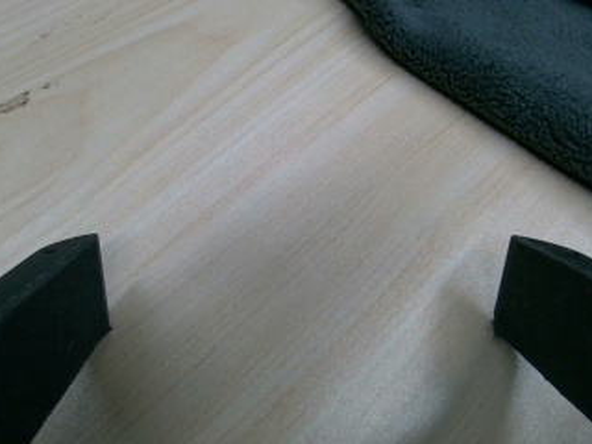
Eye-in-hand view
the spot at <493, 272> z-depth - 0.11 meters.
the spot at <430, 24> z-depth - 0.14 meters.
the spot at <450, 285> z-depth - 0.11 meters.
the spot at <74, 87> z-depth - 0.13 meters.
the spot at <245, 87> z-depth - 0.13 meters.
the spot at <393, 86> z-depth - 0.14 meters.
